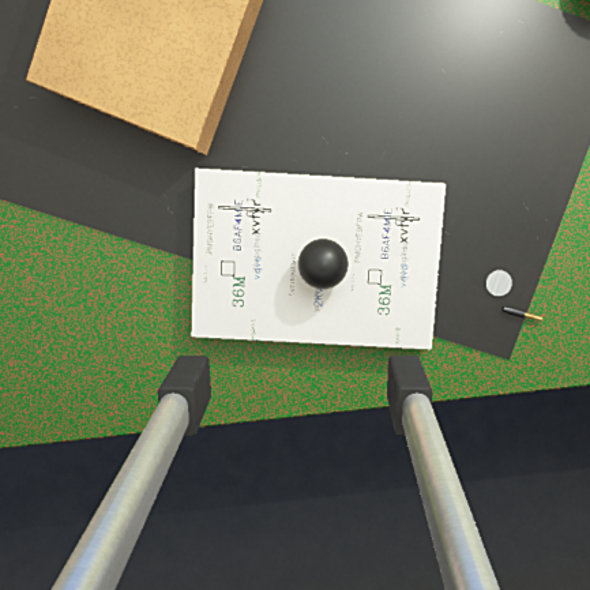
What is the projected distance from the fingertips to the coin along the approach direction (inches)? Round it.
13
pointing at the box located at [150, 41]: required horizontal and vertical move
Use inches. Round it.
left by 5, then up by 5
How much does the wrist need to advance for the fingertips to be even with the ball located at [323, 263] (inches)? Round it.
11
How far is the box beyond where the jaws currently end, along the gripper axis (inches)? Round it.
13
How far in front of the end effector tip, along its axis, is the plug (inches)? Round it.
13
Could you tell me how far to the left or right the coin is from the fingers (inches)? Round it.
right by 7
